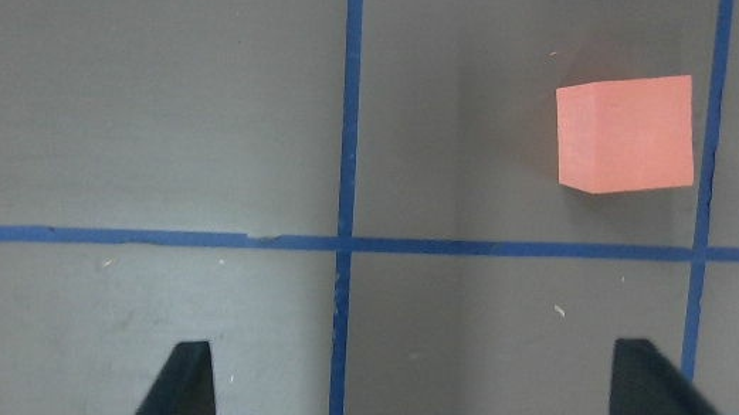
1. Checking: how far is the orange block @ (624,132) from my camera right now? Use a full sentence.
The camera is separated from the orange block @ (624,132) by 37.7 cm.
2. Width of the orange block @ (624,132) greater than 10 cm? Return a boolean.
false
